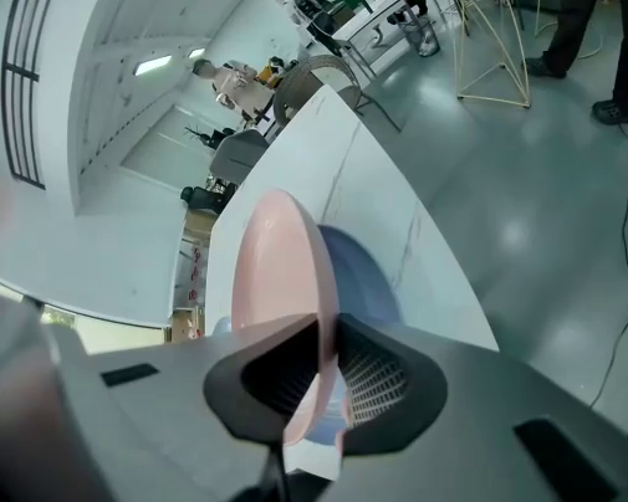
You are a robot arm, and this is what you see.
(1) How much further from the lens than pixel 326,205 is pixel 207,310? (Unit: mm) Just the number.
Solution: 344
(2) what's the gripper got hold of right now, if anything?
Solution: It's gripping a pink plate by its edge.
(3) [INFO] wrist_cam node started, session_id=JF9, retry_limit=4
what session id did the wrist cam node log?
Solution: session id JF9
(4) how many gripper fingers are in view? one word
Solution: Two
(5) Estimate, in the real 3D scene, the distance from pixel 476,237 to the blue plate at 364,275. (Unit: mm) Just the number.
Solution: 797
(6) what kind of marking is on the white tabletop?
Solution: thin grey marble-like veins
